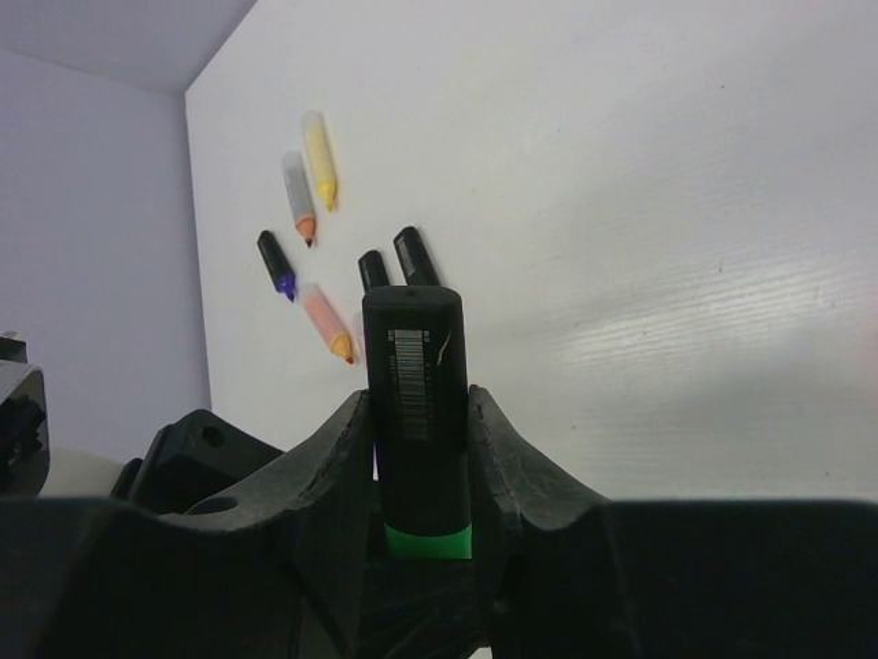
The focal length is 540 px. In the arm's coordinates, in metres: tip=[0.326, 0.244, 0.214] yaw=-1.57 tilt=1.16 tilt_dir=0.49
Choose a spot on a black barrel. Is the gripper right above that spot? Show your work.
Black barrel: pixel (416, 398)
Spot straight below the gripper: (700, 384)
Error right in the picture: about 0.009 m (measured in the arm's xy plane; from this camera angle, the point appears left of the landing spot)
Error up in the picture: about 0.002 m
Picture right, in the arm's axes = (cos(yaw), sin(yaw)) = (cos(-1.57), sin(-1.57)) = (0.001, -1.000)
Picture up, in the arm's axes = (-sin(yaw), cos(yaw)) = (1.000, 0.001)
Move = error right * picture right + error up * picture up = 0.009 * (0.001, -1.000) + 0.002 * (1.000, 0.001) = (0.002, -0.009) m
Goal = tip + move = (0.326, 0.244) + (0.002, -0.009) = (0.328, 0.235) m
Distance to move = sqrt(0.002^2 + (-0.009)^2) = 0.009 m
Lined up (within 0.02 m)? 0.009 < 0.02, so yes
